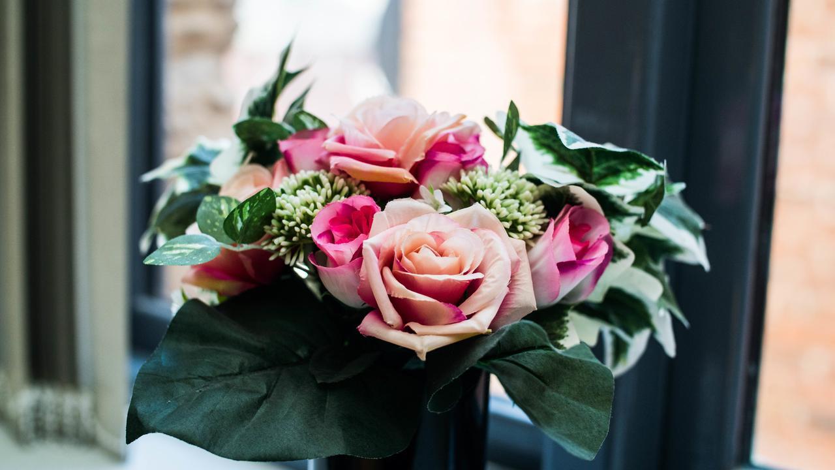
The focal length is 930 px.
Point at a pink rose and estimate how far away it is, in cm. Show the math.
Pixel: (441, 276)
Opposite edges: (361, 276), (530, 276)
Size in the image = 530 - 361 = 169 px
Physical size: about 7.9 cm
Depth = focal length * physical size / size in the image = 930 * 7.9 / 169 = 43.5 cm
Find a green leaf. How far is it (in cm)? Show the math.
Pixel: (267, 386)
Opposite edges: (145, 365), (420, 408)
Size in the image = sqrt((420 - 145)^2 + (408 - 365)^2) = 278 px
Physical size: about 13.6 cm
Depth = focal length * physical size / size in the image = 930 * 13.6 / 278 = 45.5 cm
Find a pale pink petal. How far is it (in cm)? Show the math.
Pixel: (404, 337)
Opposite edges: (358, 326), (474, 335)
Size in the image = sqrt((474 - 358)^2 + (335 - 326)^2) = 116 px
Physical size: about 5.4 cm
Depth = focal length * physical size / size in the image = 930 * 5.4 / 116 = 43.3 cm
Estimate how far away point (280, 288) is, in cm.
50.7
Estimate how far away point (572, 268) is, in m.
0.463
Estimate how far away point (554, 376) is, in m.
0.436
